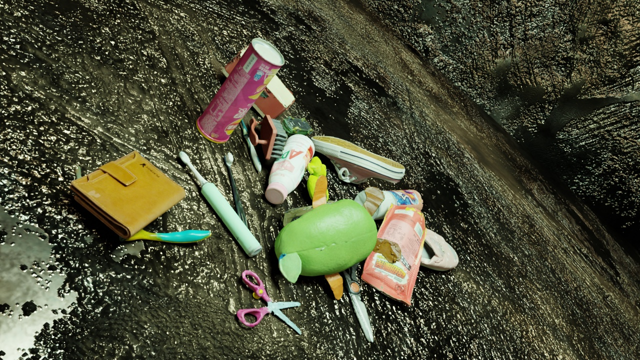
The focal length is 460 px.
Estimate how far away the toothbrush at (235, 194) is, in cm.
83.7
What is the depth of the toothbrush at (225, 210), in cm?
77.9
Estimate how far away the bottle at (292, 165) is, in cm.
94.7
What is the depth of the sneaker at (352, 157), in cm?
111.3
